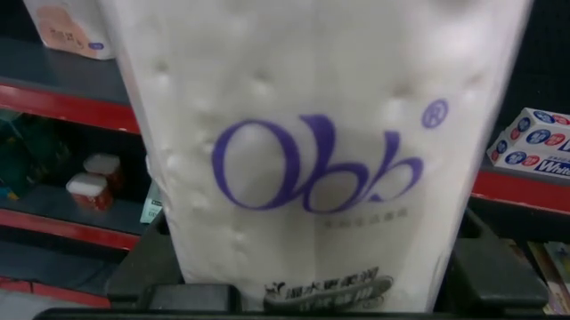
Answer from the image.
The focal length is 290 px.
Camera distance of the spot at pixel (74, 257), in millimetres? approx. 1091 mm
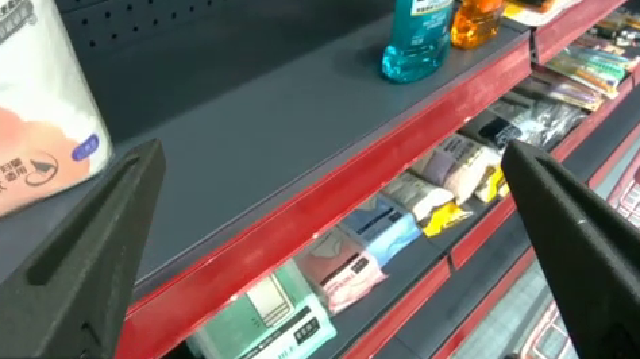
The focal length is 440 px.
Camera distance of the spot at pixel (266, 338), in millimetres? approx. 636 mm
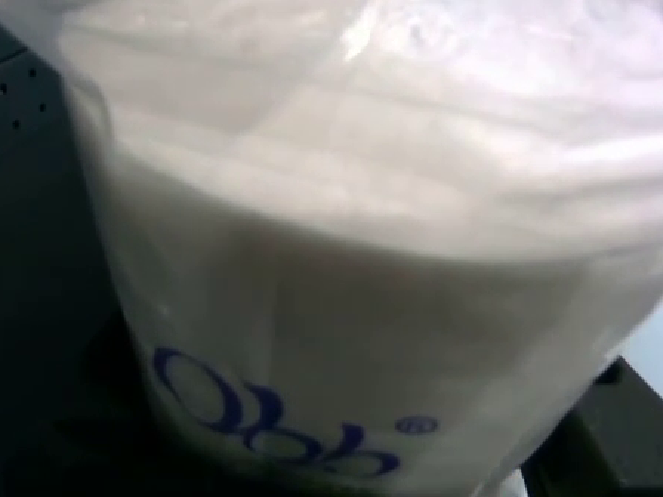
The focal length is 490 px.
Camera distance of the spot at pixel (62, 241), in millimetres? approx. 257 mm
